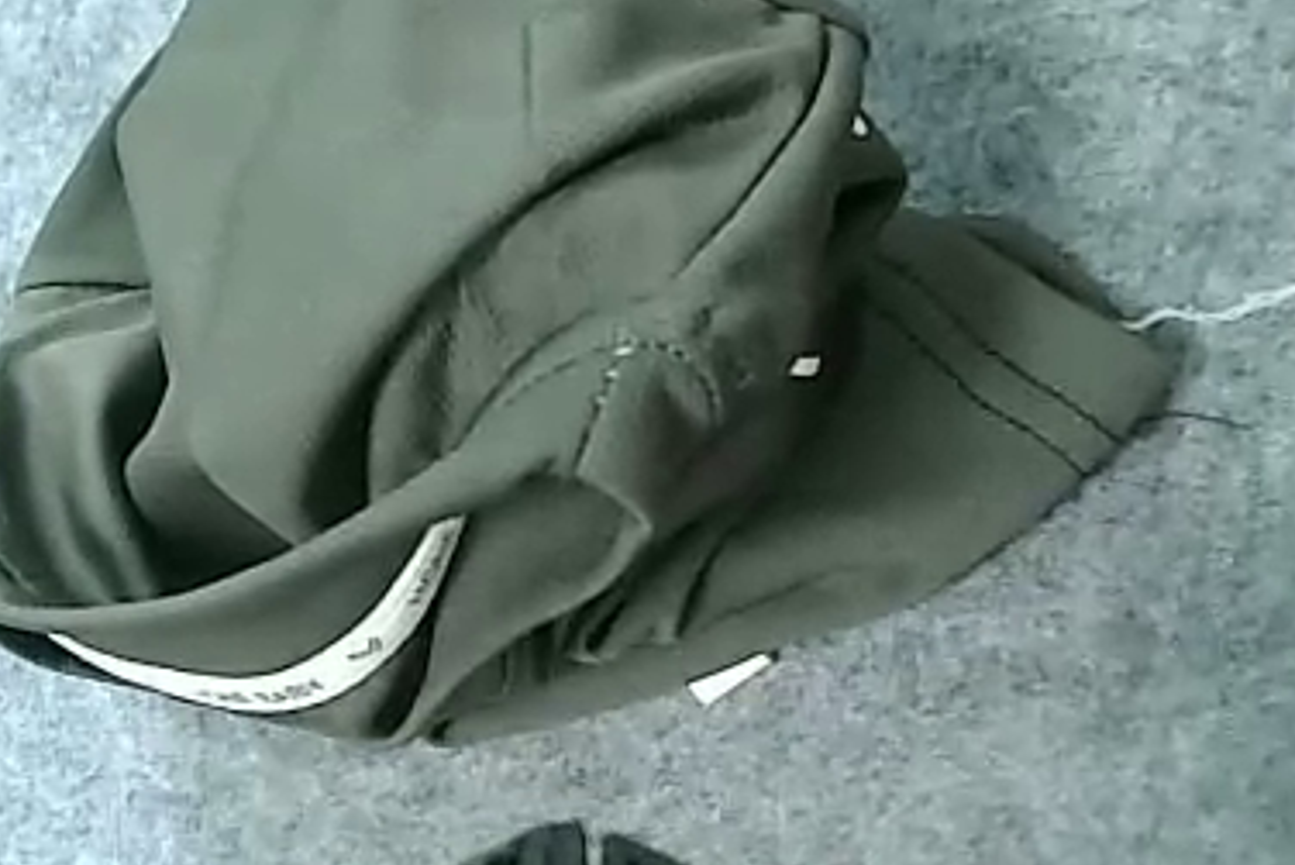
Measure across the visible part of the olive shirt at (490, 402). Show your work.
True size ≈ 12.3 cm
Endpoints: (151, 63), (757, 670)
Size in pixels = √((757 - 151)² + (670 - 63)²) = 858 px
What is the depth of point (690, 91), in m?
0.180
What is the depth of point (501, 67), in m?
0.182
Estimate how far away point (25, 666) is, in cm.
30.1
